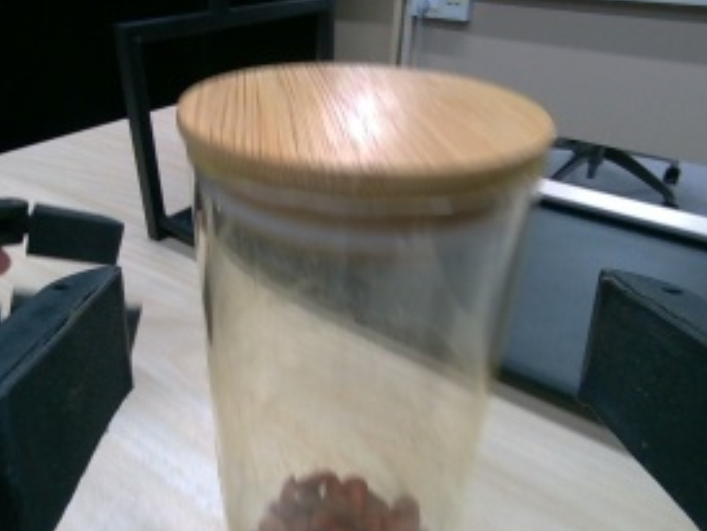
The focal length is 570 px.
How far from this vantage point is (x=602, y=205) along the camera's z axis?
1.505ft

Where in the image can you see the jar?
[363, 335]

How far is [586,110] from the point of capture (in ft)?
5.159

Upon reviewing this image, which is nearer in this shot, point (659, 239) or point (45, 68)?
point (659, 239)

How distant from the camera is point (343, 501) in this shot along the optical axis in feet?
0.395

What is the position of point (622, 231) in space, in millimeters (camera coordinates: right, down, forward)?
(180, -23, 395)

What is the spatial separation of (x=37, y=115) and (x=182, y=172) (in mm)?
816

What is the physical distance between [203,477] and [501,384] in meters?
0.142

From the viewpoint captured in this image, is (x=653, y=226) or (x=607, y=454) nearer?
(x=607, y=454)

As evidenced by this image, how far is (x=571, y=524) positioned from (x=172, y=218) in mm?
288

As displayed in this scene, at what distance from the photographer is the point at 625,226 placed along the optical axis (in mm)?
400

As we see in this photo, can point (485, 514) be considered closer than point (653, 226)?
Yes

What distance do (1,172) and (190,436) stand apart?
1.158ft

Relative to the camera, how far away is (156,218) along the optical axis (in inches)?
14.27

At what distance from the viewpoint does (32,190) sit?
1.400ft

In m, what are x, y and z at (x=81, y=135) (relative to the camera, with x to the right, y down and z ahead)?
(-0.273, -0.130, 0.539)

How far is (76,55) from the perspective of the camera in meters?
1.102

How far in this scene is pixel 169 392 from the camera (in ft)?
0.829
